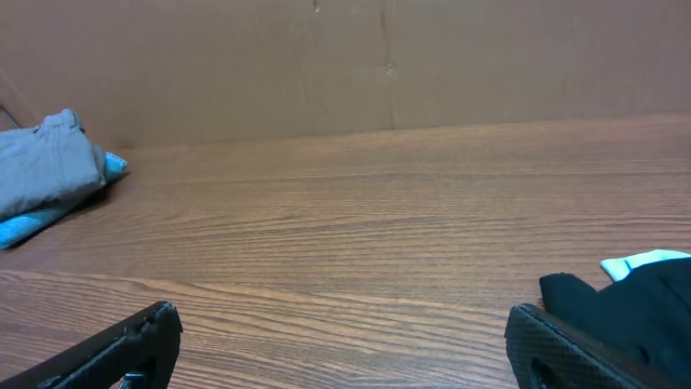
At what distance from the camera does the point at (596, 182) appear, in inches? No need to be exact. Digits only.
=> 16
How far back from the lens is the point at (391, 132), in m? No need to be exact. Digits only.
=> 0.62
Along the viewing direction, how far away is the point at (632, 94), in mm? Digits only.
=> 504
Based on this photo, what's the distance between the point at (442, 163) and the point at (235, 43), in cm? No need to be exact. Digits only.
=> 40
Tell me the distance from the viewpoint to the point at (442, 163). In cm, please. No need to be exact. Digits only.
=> 49
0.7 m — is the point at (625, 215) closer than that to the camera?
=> Yep.
